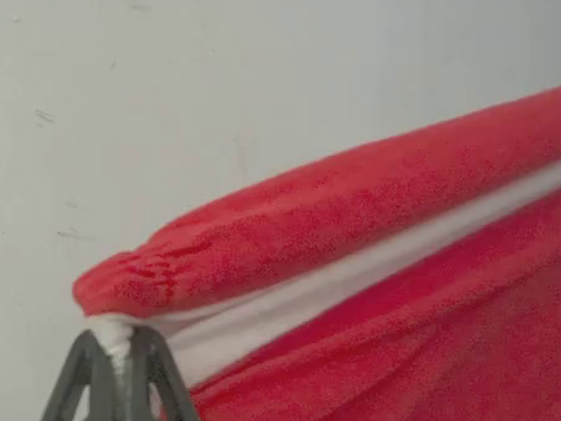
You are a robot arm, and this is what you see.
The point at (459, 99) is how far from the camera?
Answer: 28.5 inches
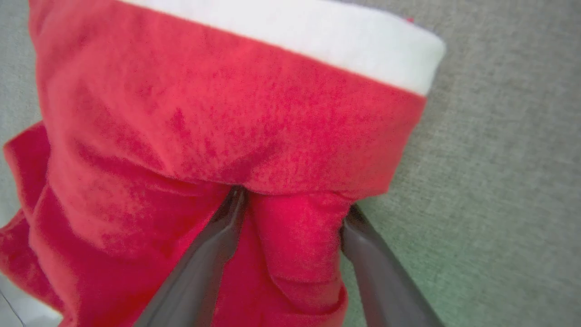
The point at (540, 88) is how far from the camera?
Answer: 2.6 inches
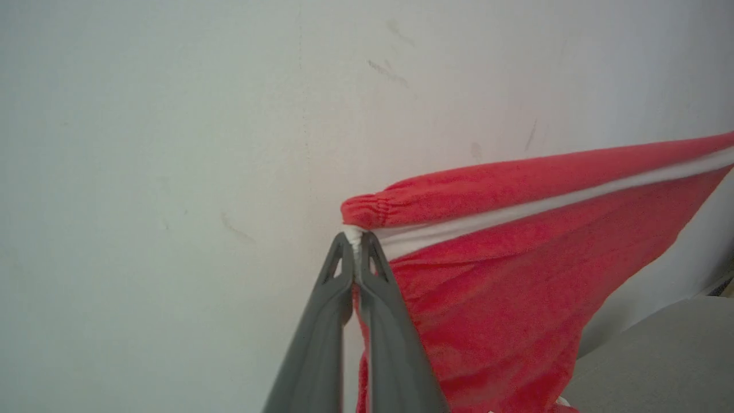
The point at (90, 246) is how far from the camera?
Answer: 7.6 inches
